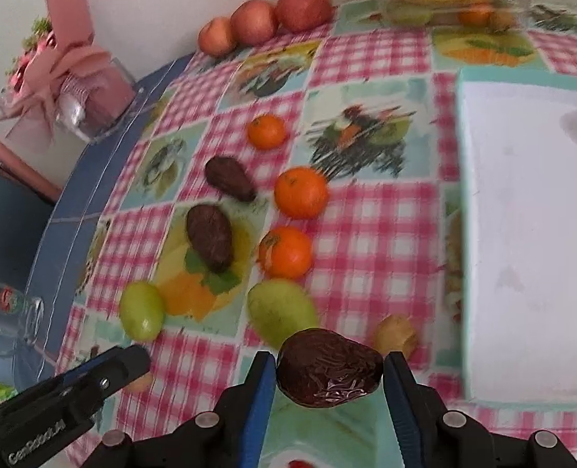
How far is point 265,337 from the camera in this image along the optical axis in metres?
0.172

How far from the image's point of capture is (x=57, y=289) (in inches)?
15.51

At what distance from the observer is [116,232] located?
0.355 m

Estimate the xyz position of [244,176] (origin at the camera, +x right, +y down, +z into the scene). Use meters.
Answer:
(-0.037, -0.048, 0.261)

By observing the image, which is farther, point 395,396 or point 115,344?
point 115,344

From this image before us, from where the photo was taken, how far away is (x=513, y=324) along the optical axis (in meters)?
0.136

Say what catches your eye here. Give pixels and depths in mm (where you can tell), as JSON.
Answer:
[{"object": "glass mug", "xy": [12, 306]}, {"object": "clear case", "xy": [85, 78]}, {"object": "dark wrinkled avocado", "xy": [329, 367], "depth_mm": 108}]

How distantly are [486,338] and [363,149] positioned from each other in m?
0.166

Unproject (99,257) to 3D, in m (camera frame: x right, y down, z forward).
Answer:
(-0.244, 0.022, 0.356)

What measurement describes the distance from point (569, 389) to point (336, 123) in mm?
264

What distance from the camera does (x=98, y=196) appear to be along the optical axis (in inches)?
17.33

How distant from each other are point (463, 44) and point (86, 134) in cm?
61.0

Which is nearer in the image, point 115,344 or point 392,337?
point 392,337

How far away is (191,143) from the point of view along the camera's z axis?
360 millimetres

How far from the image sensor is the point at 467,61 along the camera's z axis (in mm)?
234

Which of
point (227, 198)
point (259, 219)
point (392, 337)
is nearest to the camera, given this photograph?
point (392, 337)

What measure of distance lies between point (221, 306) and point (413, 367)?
0.143 meters

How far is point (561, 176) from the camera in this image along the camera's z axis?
15.5cm
